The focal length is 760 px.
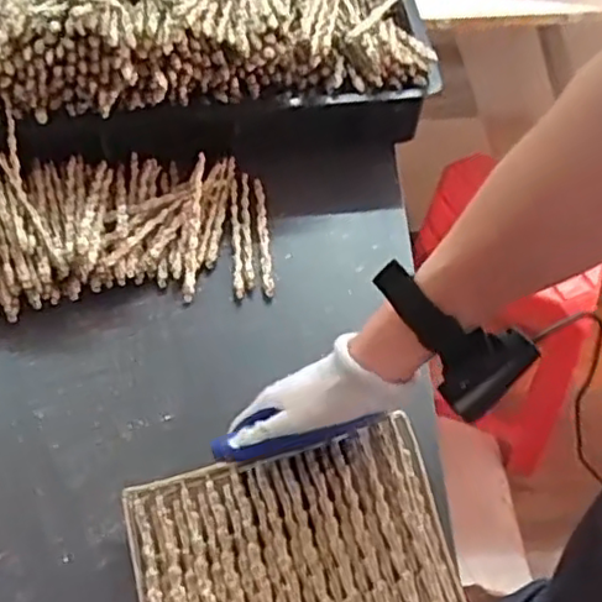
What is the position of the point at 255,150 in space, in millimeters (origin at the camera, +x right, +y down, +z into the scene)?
(-51, -164, 839)

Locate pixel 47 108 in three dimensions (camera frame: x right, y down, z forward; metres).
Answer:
(-0.257, -0.195, 0.768)

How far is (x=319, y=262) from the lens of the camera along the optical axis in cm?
76.3

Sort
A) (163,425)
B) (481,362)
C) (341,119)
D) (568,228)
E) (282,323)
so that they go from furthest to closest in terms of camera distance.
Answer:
1. (341,119)
2. (282,323)
3. (163,425)
4. (481,362)
5. (568,228)

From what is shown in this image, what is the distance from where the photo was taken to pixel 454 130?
195.9 centimetres

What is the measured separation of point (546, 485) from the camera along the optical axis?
1397 millimetres

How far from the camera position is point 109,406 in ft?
2.166

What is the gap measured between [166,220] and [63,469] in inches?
10.71

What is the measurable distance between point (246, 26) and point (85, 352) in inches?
14.47

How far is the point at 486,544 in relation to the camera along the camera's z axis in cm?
133.2

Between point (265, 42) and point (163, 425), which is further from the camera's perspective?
point (265, 42)

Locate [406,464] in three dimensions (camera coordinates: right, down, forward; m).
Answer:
(0.081, 0.126, 0.582)

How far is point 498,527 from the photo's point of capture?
1348 millimetres

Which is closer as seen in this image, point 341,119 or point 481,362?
point 481,362

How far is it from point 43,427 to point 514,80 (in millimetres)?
1638

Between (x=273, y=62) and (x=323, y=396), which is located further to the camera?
(x=273, y=62)

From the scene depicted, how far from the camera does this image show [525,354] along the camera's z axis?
0.524 m

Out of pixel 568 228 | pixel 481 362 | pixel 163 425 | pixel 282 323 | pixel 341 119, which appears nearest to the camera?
pixel 568 228

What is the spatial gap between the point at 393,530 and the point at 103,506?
0.766 feet

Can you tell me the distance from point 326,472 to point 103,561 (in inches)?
7.43

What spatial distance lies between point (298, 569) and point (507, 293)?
9.54 inches

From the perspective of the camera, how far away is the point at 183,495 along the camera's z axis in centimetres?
56.9

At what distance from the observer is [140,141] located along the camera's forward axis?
2.643 ft
